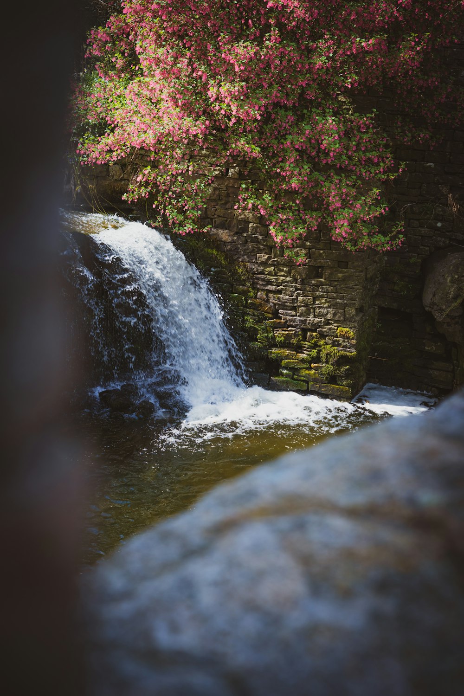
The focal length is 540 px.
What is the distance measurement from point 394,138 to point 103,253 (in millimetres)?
3864

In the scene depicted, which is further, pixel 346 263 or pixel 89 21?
pixel 89 21

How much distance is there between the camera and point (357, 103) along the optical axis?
244 inches

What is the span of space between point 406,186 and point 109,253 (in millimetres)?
3848

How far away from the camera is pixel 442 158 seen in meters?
6.68

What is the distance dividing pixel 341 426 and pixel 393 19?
170 inches

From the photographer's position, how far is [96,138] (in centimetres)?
648

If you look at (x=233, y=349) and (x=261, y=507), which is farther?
(x=233, y=349)

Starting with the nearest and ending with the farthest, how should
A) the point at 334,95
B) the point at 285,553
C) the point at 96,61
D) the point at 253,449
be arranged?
the point at 285,553 → the point at 253,449 → the point at 334,95 → the point at 96,61

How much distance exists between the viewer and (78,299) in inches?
218

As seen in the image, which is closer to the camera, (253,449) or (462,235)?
(253,449)

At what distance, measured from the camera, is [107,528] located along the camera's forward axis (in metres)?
3.56

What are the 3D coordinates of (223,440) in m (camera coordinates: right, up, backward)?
(-0.08, -0.86, -4.97)

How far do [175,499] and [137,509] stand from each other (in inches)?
11.7

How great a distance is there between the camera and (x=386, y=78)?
6359 millimetres

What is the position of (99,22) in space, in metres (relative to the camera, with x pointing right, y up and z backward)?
(-1.85, 4.53, -7.46)

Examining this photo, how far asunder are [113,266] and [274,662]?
5.70m

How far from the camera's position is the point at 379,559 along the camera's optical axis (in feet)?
1.37

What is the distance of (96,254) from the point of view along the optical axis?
573cm

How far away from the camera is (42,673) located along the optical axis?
492 mm

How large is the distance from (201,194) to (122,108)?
133 cm

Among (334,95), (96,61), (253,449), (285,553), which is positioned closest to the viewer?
(285,553)

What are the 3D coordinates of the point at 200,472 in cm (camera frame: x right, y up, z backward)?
(-26, -101, -438)
